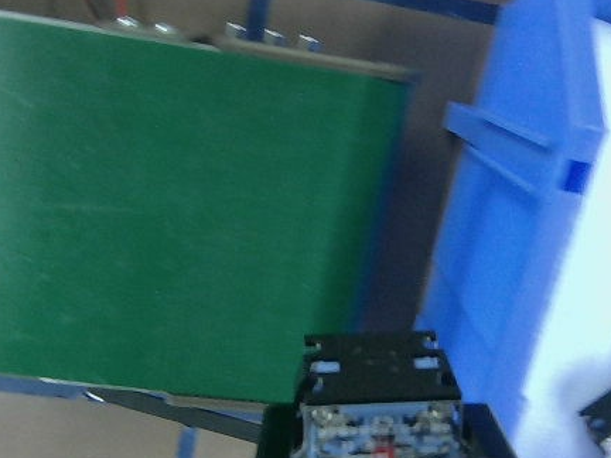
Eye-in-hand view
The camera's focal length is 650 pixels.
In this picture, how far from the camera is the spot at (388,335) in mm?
about 173 mm
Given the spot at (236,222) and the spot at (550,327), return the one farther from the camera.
the spot at (550,327)
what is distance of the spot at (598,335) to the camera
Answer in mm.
about 343 mm
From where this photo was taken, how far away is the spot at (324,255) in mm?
about 276 mm
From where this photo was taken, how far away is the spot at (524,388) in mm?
about 225 mm
